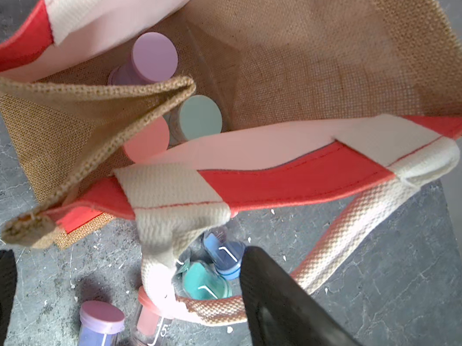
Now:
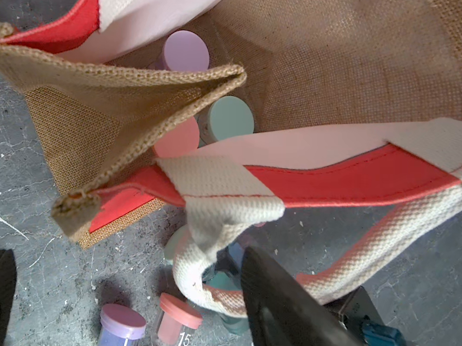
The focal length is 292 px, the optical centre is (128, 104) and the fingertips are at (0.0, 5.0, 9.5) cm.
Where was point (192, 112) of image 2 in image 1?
[147, 121]
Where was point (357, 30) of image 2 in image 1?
[313, 30]
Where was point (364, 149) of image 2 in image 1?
[314, 147]
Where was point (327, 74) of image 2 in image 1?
[289, 71]
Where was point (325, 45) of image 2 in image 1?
[286, 43]
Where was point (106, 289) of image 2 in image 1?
[85, 286]
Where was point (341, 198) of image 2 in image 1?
[286, 198]
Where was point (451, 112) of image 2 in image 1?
[395, 107]
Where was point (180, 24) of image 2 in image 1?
[148, 26]
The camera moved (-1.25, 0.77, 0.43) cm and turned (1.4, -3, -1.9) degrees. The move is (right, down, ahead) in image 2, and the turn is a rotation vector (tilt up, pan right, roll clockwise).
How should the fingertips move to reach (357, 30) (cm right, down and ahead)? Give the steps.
Same point in image 1: (313, 30)
Lens distortion: small
Corrected for the turn = (313, 30) rotated by (-1.4, 3, 1.9) degrees = (336, 42)
Shift in x = 336 - 357 = -21 px
Pixels from centre = 336 - 128 = 208 px
Depth = (focal length × move right - pixels from centre × move ahead) / shift = (292 × (-1.25) - 208 × 0.43) / (-21) = (-365 - 89.44) / (-21) = -454.44 / (-21) = 21.6 cm
Right of the camera ≈ 17.0 cm
Down from the camera ≈ -5.1 cm
Offset = (right, down, depth) - fingertips = (17.0, -5.1, 21.6) - (0.0, 5.0, 9.5) = (17.0, -10.1, 12.1) cm
Between the fingers? no
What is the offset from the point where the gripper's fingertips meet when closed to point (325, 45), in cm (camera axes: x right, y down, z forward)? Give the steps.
Same point in image 1: (286, 43)
Lens distortion: small
Corrected for the turn = (286, 43) rotated by (-1.4, 3, 1.9) degrees = (307, 54)
Shift in x = 307 - 325 = -18 px
Pixels from centre = 307 - 128 = 179 px
Depth = (focal length × move right - pixels from centre × move ahead) / shift = (292 × (-1.25) - 179 × 0.43) / (-18) = (-365 - 76.97) / (-18) = -441.97 / (-18) = 24.6 cm
Right of the camera ≈ 16.6 cm
Down from the camera ≈ -4.7 cm
Offset = (right, down, depth) - fingertips = (16.6, -4.7, 24.6) - (0.0, 5.0, 9.5) = (16.6, -9.7, 15.1) cm
Between the fingers? no
